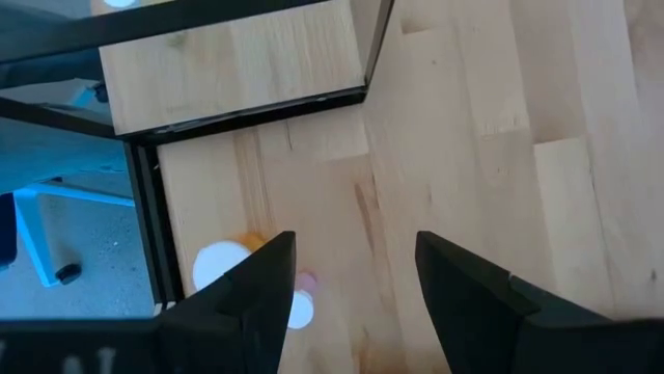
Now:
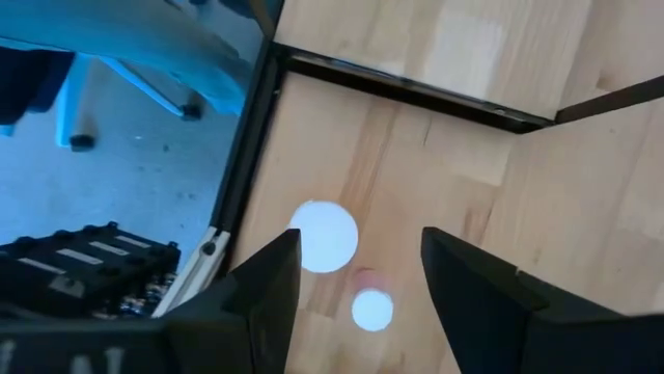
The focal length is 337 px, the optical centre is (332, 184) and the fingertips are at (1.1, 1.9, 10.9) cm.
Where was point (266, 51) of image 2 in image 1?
[127, 141]
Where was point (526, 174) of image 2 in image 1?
[385, 131]
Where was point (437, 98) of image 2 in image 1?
[267, 111]
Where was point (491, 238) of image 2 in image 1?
[384, 199]
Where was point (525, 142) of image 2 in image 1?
[370, 106]
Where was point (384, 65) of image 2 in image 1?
[209, 111]
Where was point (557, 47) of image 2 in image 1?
[337, 26]
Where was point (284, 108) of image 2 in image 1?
[167, 176]
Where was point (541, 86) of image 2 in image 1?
[340, 61]
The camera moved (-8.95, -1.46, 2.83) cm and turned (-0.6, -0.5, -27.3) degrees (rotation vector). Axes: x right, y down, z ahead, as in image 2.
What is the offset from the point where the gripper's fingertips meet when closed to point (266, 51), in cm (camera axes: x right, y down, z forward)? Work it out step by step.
In image 1: (127, 141)
Lens distortion: small
With the camera's turn undone = (127, 141) rotated by (0.6, 0.5, 27.3) degrees = (174, 49)
Parallax in x = 174 - 266 = -92 px
Pixels from centre = 174 - 332 = -158 px
Depth = (focal length * move right - pixels from centre * move ahead) / parallax = (337 * (-8.95) - (-158) * 2.83) / (-92) = (-3016.15 - (-447.14)) / (-92) = -2569.01 / (-92) = 27.9 cm
Right of the camera ~ -5.6 cm
Down from the camera ~ -11.1 cm
Offset = (right, down, depth) - fingertips = (-5.6, -11.1, 27.9) - (1.1, 1.9, 10.9) = (-6.7, -13.0, 17.0) cm
Would closing now pinch that exact spot? no
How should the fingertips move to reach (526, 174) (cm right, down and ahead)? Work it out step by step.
In image 1: (385, 131)
Lens distortion: small
With the camera's turn undone = (385, 131) rotated by (0.6, 0.5, 27.3) degrees = (407, 158)
Parallax in x = 407 - 526 = -119 px
Pixels from centre = 407 - 332 = 75 px
Depth = (focal length * move right - pixels from centre * move ahead) / parallax = (337 * (-8.95) - 75 * 2.83) / (-119) = (-3016.15 - 212.25) / (-119) = -3228.4 / (-119) = 27.1 cm
Right of the camera = (x - centre x) * depth / focal length = (526 - 332) * 27.1 / 337 = 15.6 cm
Down from the camera = (y - centre y) * depth / focal length = (174 - 184) * 27.1 / 337 = -0.8 cm
Offset = (right, down, depth) - fingertips = (15.6, -0.8, 27.1) - (1.1, 1.9, 10.9) = (14.5, -2.7, 16.2) cm
Would closing now pinch that exact spot? no
